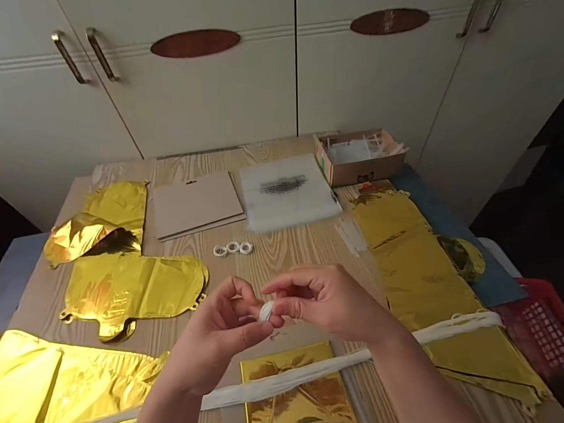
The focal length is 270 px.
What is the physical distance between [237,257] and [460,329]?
0.396 m

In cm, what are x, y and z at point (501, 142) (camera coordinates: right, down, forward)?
(71.8, -22.6, 86.9)

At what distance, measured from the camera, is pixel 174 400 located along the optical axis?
0.756 feet

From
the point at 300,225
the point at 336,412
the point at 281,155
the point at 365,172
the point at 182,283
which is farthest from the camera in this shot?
the point at 281,155

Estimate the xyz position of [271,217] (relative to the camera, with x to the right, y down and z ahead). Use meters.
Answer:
(-0.024, 0.013, 0.603)

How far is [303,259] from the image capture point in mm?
525

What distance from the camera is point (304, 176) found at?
0.680m

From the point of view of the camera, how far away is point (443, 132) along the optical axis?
38.27 inches

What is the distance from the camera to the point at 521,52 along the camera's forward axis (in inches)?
27.03

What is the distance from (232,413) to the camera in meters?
0.363

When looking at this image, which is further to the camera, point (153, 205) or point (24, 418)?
point (153, 205)

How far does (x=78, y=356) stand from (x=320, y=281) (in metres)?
0.434

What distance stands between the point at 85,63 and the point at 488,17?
39.25 inches

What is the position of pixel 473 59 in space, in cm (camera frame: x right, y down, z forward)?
(54.8, -43.6, 76.2)

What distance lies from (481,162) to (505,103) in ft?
0.686

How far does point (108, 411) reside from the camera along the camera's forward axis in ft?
1.230

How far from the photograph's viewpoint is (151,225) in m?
0.601

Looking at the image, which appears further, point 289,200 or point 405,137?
point 405,137

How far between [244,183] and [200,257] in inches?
8.92

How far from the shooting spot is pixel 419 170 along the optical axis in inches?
41.31

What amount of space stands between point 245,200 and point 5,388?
502mm

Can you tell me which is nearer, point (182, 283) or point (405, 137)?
point (182, 283)

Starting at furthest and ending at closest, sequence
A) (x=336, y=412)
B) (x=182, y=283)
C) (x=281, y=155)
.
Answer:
(x=281, y=155)
(x=182, y=283)
(x=336, y=412)
